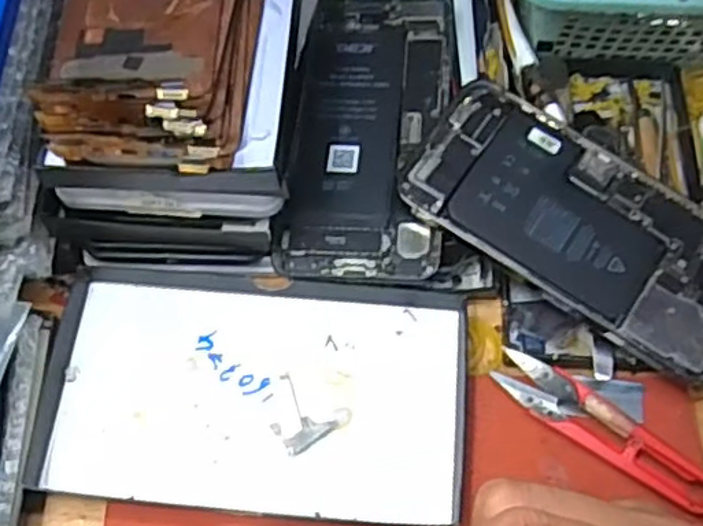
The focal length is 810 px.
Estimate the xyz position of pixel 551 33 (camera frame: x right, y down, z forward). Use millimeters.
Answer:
(102, -117, 418)

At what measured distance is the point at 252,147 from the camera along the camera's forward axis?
322 mm

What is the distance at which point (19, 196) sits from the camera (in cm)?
33.0

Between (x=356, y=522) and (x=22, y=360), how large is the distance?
0.163 metres

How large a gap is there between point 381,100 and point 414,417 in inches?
6.01

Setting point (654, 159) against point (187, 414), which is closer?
point (187, 414)

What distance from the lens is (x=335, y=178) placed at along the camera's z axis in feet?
1.258

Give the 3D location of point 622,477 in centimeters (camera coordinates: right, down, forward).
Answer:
(11.3, 9.0, 33.9)

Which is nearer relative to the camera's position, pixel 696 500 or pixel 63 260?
pixel 696 500

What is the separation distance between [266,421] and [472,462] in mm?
91

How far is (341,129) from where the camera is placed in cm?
39.0

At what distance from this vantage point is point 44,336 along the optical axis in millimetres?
365

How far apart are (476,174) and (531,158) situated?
27mm

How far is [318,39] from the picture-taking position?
40.9 centimetres

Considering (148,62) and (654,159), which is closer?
(148,62)

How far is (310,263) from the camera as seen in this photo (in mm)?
368

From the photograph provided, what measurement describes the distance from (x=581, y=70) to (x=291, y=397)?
236mm

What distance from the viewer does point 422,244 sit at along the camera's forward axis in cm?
36.7

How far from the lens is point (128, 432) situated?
350mm

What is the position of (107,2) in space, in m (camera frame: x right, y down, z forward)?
(-0.105, -0.112, 0.351)
